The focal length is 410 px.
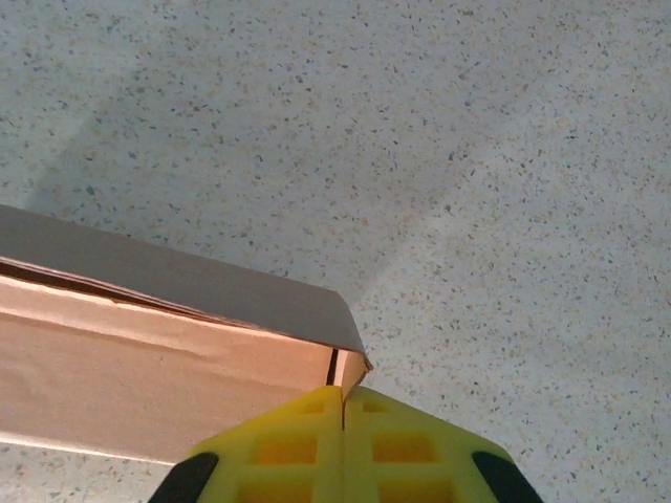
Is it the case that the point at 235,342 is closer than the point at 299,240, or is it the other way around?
the point at 235,342

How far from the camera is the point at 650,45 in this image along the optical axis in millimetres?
285

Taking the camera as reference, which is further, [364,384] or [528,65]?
[528,65]

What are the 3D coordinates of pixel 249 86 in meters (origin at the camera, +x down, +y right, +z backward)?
(-0.093, -0.048, -0.224)

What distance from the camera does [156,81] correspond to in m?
0.21

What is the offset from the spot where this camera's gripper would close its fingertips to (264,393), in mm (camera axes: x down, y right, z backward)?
(1, -20, -14)

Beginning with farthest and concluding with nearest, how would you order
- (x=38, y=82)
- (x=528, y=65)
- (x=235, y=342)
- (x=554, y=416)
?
(x=528, y=65) > (x=554, y=416) > (x=38, y=82) > (x=235, y=342)

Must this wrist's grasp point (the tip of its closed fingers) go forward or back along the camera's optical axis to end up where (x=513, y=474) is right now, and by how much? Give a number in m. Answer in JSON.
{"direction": "back", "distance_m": 0.035}

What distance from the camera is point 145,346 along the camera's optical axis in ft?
0.34

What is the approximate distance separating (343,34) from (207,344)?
0.678 feet

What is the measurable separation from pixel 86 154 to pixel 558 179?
0.27 meters

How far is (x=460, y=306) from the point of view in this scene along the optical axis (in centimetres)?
23.3

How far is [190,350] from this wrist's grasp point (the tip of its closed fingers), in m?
0.04

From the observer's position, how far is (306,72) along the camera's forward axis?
0.758 feet

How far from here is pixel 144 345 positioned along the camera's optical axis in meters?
0.10

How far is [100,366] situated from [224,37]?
0.19 m

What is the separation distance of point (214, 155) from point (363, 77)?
0.320ft

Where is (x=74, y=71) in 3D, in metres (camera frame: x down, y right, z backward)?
(-0.094, -0.133, -0.206)

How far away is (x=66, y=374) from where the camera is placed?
0.10m

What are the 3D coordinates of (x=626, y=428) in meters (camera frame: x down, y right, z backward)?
(0.104, 0.175, -0.246)

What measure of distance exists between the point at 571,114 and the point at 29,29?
0.31m

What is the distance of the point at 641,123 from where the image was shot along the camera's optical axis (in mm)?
275

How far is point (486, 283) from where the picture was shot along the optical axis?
0.782 feet

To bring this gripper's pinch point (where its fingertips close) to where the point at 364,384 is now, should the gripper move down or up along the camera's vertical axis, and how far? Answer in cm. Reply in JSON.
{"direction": "down", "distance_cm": 3.3}

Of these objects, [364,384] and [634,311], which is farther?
[634,311]

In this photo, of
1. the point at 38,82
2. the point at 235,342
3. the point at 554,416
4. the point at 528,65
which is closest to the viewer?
the point at 235,342
